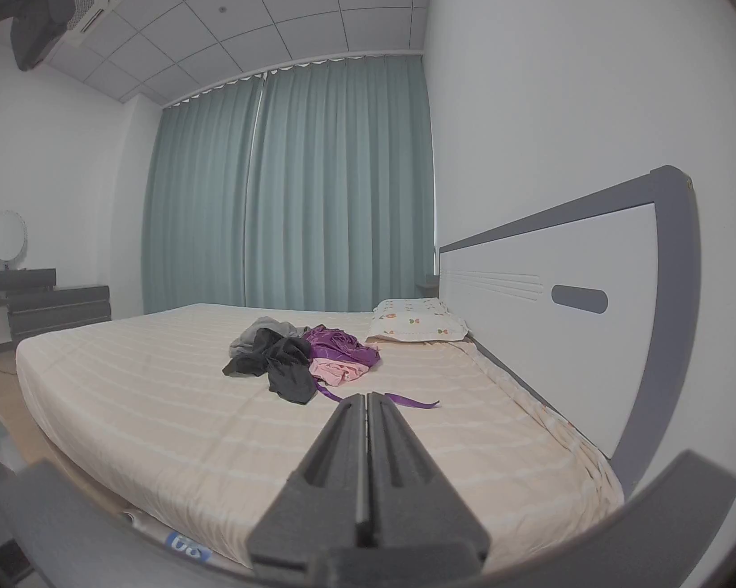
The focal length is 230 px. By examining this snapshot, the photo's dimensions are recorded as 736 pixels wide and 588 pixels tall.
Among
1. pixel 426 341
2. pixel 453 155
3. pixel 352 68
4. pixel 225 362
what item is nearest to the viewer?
pixel 225 362

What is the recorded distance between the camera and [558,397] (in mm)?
379

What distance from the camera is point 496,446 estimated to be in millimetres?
351

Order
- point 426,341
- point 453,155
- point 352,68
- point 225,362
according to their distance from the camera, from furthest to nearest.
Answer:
point 352,68 → point 453,155 → point 426,341 → point 225,362

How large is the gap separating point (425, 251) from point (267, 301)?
1460mm

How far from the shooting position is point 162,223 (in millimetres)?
2005

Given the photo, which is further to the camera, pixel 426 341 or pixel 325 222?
pixel 325 222

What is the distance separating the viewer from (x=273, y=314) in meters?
1.478

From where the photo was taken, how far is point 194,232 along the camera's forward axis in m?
1.972

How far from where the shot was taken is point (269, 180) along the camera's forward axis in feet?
6.120

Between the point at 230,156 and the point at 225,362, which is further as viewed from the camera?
the point at 230,156

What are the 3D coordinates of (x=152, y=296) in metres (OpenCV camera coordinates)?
(-2.559, 0.067, 2.123)

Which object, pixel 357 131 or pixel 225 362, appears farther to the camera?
pixel 357 131

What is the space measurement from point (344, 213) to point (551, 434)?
6.151ft

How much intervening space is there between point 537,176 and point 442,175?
3.791ft

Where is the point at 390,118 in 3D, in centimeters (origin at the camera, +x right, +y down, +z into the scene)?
(21.6, -156.2, 173.4)

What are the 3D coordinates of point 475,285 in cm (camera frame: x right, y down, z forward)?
(44.5, -3.0, 90.7)

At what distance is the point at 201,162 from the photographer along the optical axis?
6.196ft

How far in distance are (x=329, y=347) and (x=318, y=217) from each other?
57.46 inches

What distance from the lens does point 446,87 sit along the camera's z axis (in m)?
1.103

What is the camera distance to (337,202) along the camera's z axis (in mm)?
1855

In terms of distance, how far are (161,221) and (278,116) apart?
1.784m

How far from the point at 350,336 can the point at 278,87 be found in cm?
259.8
